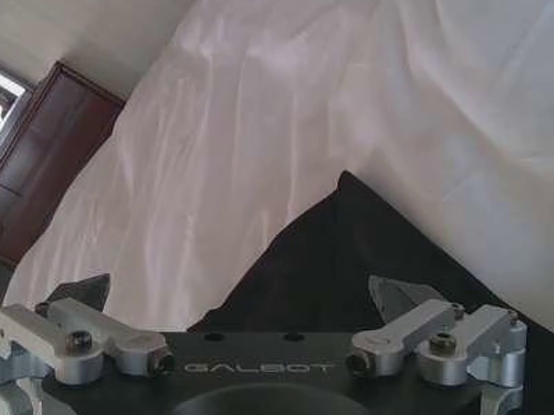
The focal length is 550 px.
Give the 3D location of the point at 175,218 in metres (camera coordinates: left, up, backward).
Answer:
(0.119, -0.013, -0.631)

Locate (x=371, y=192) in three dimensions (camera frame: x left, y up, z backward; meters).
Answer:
(-0.061, 0.011, -0.366)

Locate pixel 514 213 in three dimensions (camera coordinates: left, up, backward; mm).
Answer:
(-116, -2, -282)

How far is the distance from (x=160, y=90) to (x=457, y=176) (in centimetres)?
91.2

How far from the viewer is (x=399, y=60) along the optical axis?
1.341 ft

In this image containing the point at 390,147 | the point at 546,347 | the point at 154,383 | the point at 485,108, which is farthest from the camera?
the point at 390,147

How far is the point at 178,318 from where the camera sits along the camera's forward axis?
499 mm

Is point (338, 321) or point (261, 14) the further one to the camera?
point (261, 14)

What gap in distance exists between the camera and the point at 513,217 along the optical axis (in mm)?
282

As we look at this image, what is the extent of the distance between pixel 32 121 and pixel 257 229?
8.883ft

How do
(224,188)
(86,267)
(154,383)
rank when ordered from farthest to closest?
(86,267) → (224,188) → (154,383)

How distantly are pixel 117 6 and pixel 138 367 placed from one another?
3.482 meters

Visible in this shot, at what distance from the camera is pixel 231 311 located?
43.0cm

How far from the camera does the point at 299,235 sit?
409mm

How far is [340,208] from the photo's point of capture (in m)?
0.382

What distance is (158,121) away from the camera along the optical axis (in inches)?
39.98

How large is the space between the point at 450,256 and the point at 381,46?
0.207 meters

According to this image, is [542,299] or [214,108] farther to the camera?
[214,108]

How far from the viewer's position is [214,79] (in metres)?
0.785

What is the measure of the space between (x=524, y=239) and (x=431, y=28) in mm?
175

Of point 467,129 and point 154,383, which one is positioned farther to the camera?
point 467,129

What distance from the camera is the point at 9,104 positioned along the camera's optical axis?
313.4 cm

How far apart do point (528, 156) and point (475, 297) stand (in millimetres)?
79
